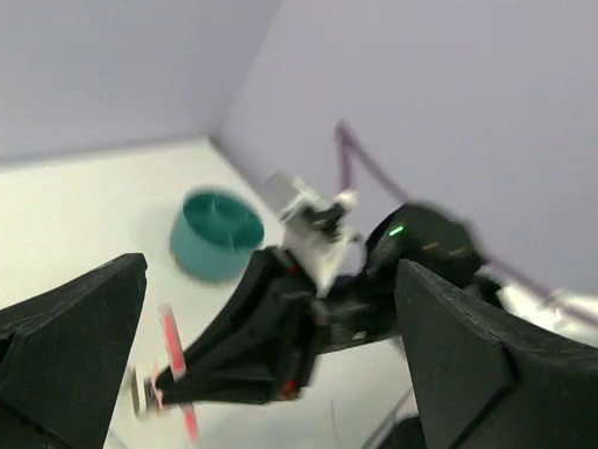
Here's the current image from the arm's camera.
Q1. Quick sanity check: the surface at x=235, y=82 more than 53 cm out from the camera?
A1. Yes

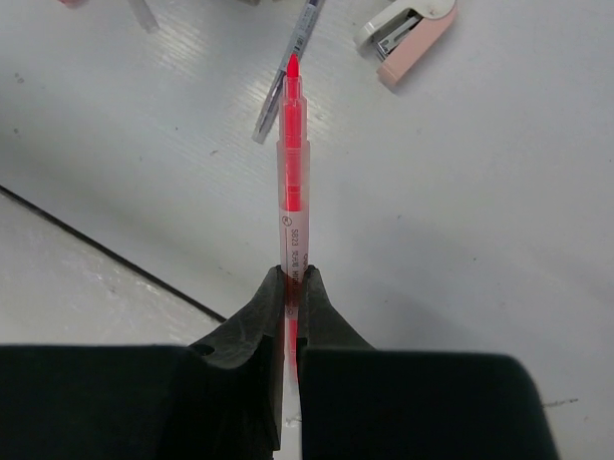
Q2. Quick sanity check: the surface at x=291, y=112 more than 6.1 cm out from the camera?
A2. Yes

